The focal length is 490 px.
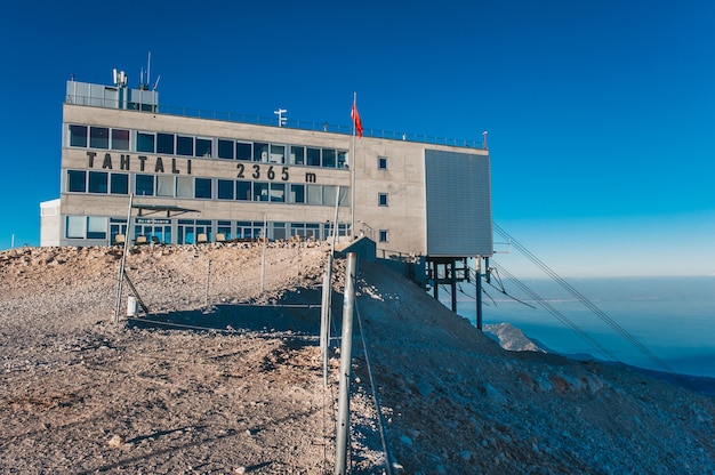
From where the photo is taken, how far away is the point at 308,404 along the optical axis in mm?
8141

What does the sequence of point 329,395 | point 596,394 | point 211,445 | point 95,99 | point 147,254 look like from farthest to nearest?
point 95,99
point 147,254
point 596,394
point 329,395
point 211,445

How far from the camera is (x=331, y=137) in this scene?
39688 millimetres

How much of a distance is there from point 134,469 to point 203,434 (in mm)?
1152

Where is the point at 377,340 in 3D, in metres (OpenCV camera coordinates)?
(0.62, 3.23, 15.38)

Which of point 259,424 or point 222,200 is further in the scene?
point 222,200

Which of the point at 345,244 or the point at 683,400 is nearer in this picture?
the point at 683,400

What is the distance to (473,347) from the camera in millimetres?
23266

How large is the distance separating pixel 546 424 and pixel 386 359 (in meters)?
4.44

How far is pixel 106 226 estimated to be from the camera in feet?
109

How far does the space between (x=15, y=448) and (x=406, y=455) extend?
16.6 feet

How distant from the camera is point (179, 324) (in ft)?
49.2

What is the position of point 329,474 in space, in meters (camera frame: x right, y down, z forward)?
(-0.33, 2.83, 5.87)

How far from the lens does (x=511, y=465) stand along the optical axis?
28.1ft

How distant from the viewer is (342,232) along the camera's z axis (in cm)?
4075

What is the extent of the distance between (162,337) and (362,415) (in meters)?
7.19

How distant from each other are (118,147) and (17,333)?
2310 centimetres

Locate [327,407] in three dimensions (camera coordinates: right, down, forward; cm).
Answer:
(-50, 278, 808)

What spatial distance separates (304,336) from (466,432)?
7.03 metres

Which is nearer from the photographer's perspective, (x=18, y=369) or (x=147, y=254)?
(x=18, y=369)

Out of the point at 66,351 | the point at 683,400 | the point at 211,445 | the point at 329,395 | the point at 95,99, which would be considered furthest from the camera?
the point at 95,99

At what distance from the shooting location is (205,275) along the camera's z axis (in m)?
25.8

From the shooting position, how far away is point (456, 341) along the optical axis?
23.1 metres
